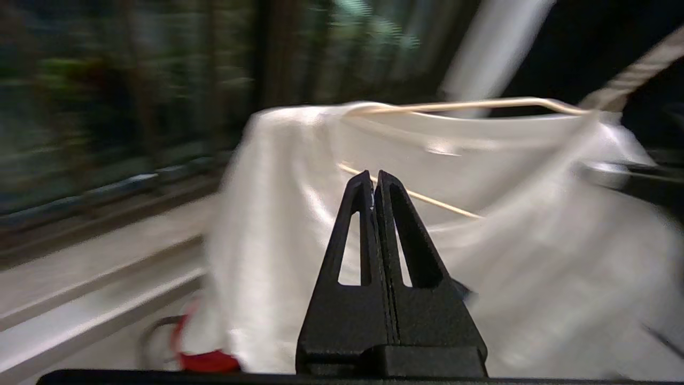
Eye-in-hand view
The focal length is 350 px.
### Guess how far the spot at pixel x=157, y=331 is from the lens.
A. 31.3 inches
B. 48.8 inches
A

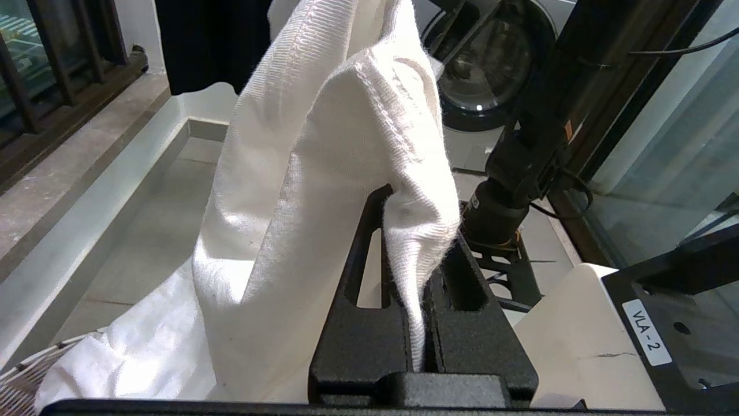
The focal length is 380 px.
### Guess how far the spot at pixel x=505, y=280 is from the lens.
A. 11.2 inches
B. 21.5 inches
B

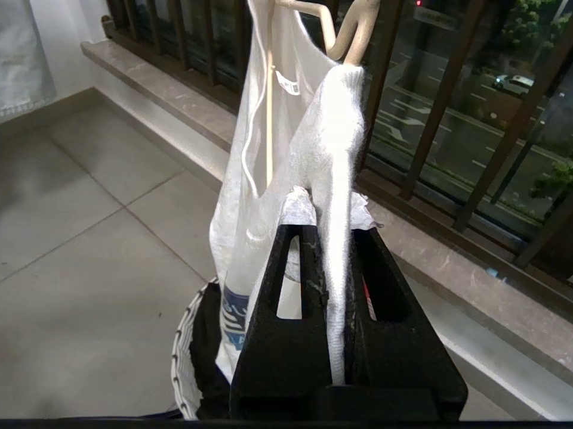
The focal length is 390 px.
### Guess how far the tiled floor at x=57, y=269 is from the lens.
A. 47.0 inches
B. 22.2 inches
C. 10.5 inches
A

